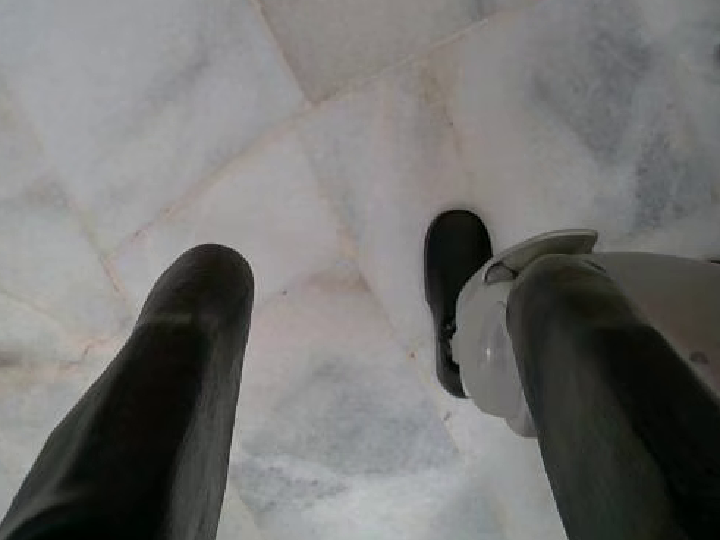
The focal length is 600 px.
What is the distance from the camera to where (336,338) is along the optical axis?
64.7 centimetres

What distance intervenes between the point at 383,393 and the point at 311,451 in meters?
0.105

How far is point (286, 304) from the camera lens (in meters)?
0.648

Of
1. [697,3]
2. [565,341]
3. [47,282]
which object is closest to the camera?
[565,341]

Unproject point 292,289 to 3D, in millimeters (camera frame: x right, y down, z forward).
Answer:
(-74, 22, 646)

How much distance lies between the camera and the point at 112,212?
0.653 metres

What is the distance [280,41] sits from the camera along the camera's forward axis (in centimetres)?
62.3

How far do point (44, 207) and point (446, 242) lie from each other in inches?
17.76

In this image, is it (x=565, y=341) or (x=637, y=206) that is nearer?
(x=565, y=341)

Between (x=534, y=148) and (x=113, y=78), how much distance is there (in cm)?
46.0

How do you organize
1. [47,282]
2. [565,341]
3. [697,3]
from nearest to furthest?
[565,341]
[697,3]
[47,282]

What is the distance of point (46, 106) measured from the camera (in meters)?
0.646

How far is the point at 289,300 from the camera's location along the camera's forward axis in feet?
2.125

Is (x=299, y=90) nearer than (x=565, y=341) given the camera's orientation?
No

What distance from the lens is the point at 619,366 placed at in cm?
7.1

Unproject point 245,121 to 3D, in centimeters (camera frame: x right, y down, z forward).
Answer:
(-12.4, -16.0, 63.3)

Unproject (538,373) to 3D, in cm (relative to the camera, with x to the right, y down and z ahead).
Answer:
(2.7, 1.5, 8.9)

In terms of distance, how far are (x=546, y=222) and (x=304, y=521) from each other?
426 millimetres

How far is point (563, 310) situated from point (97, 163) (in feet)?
2.164

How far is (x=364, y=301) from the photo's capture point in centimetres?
64.2

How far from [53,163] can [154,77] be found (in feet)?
0.500

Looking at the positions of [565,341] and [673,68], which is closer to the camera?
[565,341]

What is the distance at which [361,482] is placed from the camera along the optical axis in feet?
2.170
